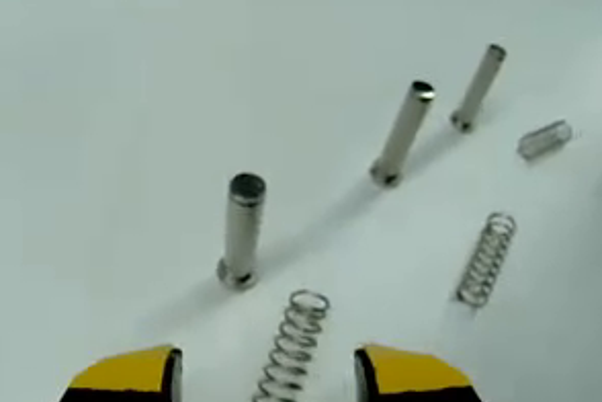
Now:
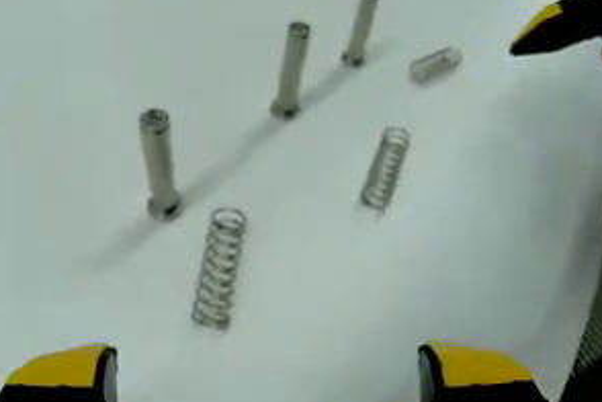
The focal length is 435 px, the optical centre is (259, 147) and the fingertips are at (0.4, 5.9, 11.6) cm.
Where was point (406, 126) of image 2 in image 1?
[512, 212]
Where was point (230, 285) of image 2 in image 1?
[299, 377]
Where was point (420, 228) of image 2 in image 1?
[509, 326]
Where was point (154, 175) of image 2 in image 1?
[235, 244]
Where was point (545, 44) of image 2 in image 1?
out of view
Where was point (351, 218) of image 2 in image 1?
[442, 313]
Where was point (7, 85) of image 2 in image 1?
[77, 95]
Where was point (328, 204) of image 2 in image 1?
[419, 293]
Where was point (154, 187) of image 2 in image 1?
[231, 253]
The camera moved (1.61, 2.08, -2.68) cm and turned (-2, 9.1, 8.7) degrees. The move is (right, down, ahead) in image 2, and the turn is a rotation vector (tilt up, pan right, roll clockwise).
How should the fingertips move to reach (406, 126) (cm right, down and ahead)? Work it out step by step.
Same point in image 1: (512, 212)
Lens distortion: too large to triangulate
Depth by eye ≈ 26.2 cm
Right of the camera ≈ 9.2 cm
Down from the camera ≈ -1.4 cm
Offset = (right, down, depth) − fingertips = (9.2, -1.4, 26.2) − (0.4, 5.9, 11.6) = (8.8, -7.3, 14.6) cm
Would closing now pinch that exact spot? no
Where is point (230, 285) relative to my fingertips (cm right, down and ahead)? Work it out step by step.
Same point in image 1: (299, 377)
Lens distortion: too large to triangulate
Depth by eye ≈ 18.0 cm
Right of the camera ≈ -1.2 cm
Down from the camera ≈ 5.9 cm
Offset = (right, down, depth) − fingertips = (-1.2, 5.9, 18.0) − (0.4, 5.9, 11.6) = (-1.6, 0.0, 6.4) cm
Would closing now pinch that exact spot? no
